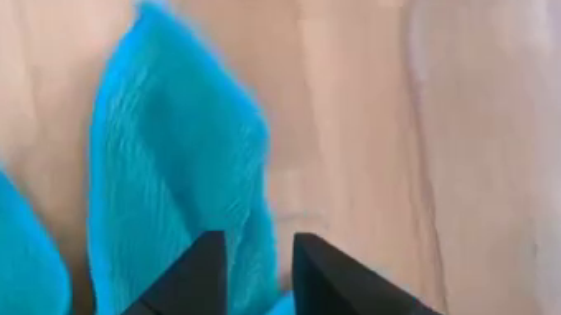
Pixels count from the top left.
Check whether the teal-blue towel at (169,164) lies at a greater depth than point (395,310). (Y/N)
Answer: Y
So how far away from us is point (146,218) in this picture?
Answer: 15.6 cm
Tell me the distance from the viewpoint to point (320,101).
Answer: 19.8 cm
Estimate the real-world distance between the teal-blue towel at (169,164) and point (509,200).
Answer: 14.8 cm
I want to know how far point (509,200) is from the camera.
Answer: 23.3 cm
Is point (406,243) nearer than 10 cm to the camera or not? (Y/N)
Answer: N
